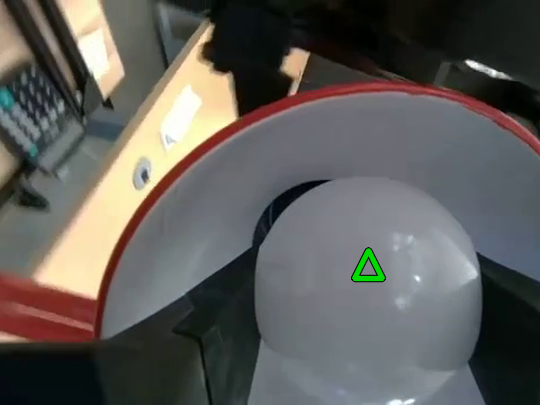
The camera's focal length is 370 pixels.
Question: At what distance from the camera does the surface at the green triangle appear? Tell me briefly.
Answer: It's 3.0 in away.

